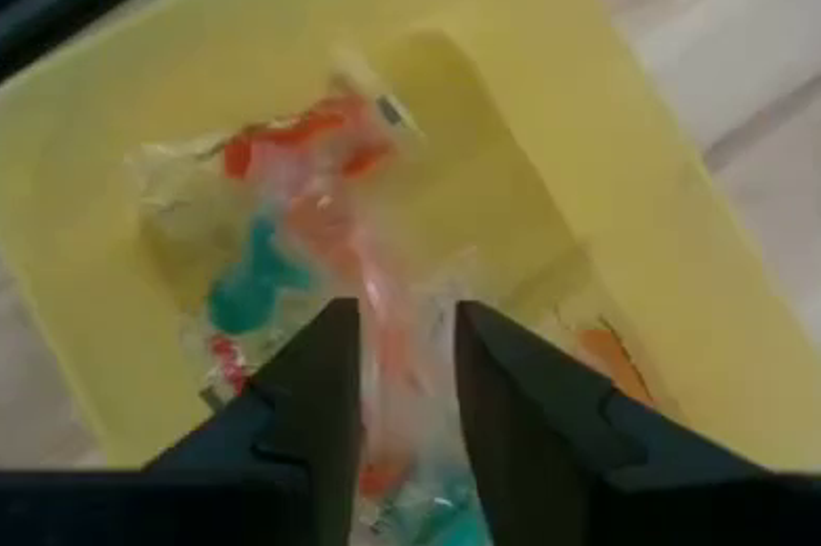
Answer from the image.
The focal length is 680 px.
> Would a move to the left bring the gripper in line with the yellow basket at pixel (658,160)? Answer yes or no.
No.
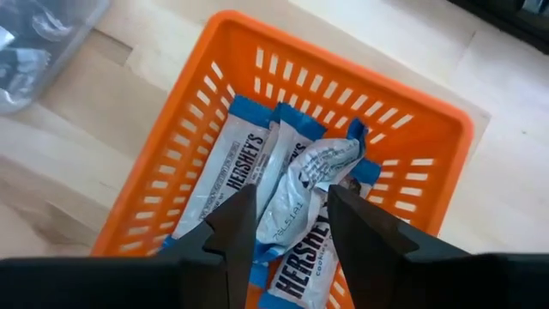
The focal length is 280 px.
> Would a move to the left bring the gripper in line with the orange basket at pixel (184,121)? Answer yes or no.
Yes.
